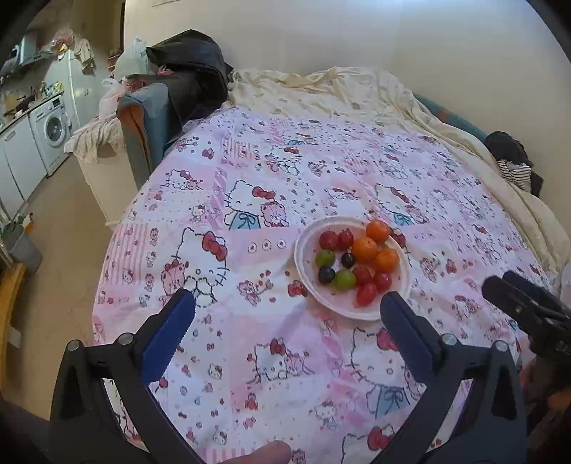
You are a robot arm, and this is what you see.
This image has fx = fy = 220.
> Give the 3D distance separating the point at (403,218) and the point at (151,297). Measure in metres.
0.478
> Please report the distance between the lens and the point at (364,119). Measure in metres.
0.941
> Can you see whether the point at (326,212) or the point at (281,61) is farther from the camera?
point at (281,61)
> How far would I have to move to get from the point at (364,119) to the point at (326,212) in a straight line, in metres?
0.799
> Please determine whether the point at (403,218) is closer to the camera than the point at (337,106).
yes
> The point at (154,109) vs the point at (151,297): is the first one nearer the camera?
no
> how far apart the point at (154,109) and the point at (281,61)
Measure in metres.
1.241
